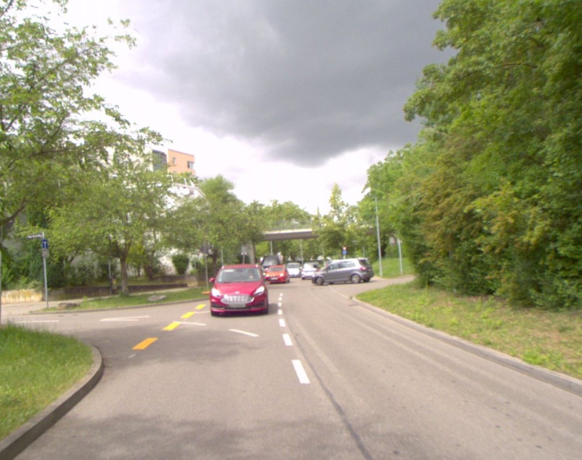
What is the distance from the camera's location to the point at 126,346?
33.2ft

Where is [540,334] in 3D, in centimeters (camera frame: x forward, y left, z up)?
(828, -402, -176)

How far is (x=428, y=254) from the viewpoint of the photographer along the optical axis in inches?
673

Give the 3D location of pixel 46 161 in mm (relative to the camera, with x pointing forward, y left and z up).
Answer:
(7293, 3995, 1099)

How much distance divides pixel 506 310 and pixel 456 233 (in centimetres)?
219

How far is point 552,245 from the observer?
960cm

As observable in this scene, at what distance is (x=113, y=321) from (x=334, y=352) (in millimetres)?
9248

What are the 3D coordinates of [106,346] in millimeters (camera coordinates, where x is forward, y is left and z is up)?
(10072, 4235, -2634)

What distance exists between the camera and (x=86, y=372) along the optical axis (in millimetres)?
6582

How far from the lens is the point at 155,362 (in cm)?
812

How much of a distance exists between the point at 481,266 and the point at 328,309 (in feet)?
17.6

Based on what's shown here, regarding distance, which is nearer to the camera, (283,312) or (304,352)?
(304,352)

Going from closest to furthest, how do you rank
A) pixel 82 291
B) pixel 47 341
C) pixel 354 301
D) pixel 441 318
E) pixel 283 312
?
pixel 47 341, pixel 441 318, pixel 283 312, pixel 354 301, pixel 82 291

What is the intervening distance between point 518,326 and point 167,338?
7464 mm

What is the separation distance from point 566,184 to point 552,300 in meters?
2.35

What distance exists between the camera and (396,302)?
1482cm

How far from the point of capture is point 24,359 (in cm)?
714

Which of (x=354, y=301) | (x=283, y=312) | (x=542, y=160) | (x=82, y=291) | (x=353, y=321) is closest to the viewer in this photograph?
(x=542, y=160)

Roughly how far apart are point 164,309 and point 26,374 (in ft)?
41.3

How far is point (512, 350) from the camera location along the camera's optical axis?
7.57 meters

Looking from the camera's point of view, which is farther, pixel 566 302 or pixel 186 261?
pixel 186 261

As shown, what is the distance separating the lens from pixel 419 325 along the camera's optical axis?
10.6 m

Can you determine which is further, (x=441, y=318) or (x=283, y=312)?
(x=283, y=312)
